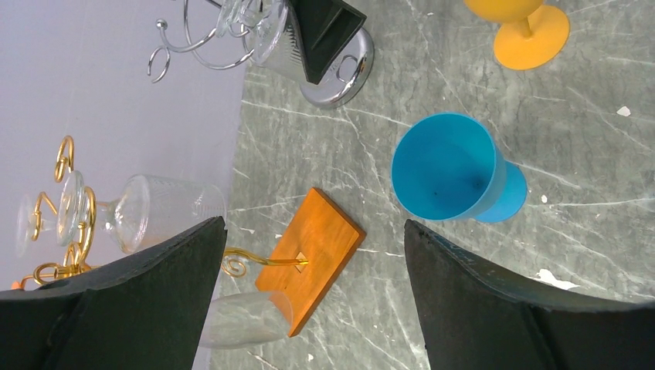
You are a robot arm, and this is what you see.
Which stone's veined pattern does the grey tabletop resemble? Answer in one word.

Marble

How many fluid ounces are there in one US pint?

16 fluid ounces

How far into the scene is the blue goblet at pixel <444, 166>, counting from the camera? Use cm. A rough figure will do. Format: JSON

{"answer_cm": 33}

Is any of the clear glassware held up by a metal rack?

Yes, it is.

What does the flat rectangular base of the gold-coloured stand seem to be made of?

It seems to be made of wood.

